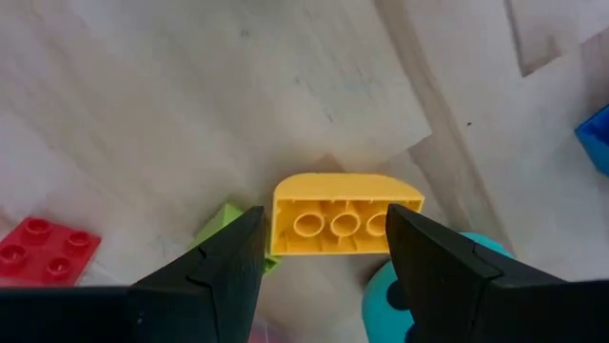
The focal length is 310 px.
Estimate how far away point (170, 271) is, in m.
0.063
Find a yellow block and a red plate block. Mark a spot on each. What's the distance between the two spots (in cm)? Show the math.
Yellow block: at (347, 214), depth ≈ 13.4 cm
Red plate block: at (43, 250), depth ≈ 12.9 cm
Offset across the image ≈ 12.9 cm
Depth offset = 13.4 − 12.9 = 0.5 cm
Straight-line distance = √(offset across the image² + depth offset²) = √(12.9² + 0.5²) = 12.9 cm
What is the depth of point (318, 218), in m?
0.132
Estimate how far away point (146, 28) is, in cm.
10.9
